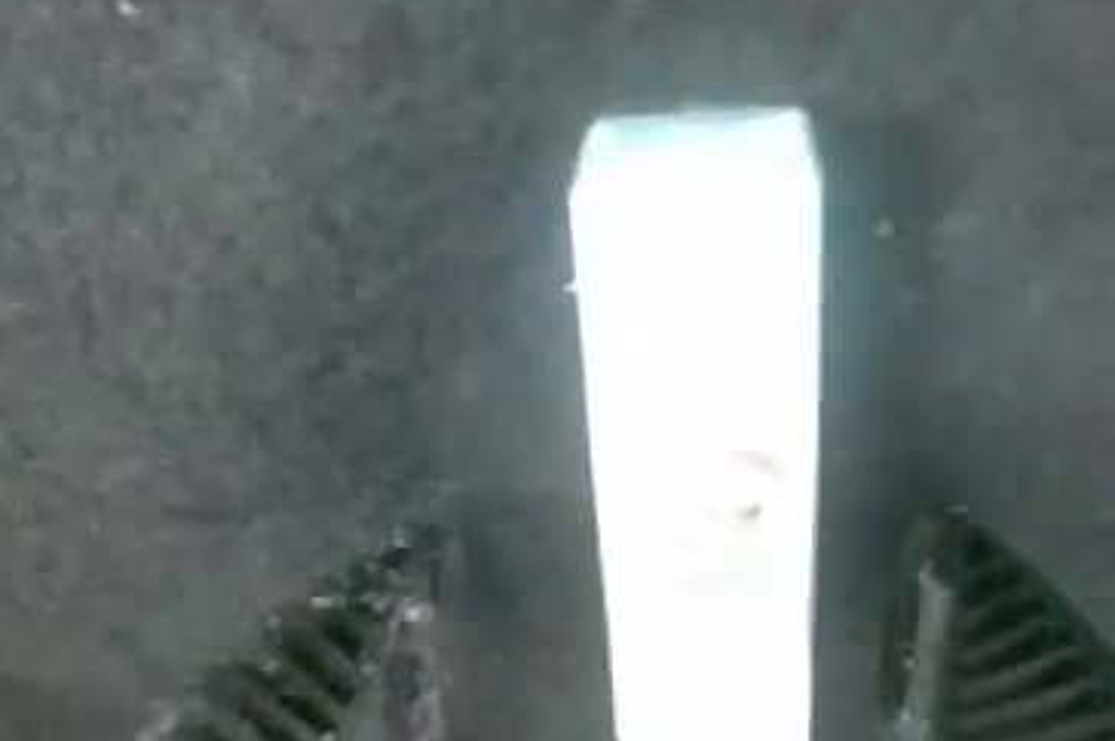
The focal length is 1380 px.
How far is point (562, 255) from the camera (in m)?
0.117
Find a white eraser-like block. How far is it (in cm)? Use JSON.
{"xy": [693, 209], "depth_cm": 9.9}
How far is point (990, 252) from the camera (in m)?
0.110
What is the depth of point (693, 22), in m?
0.105
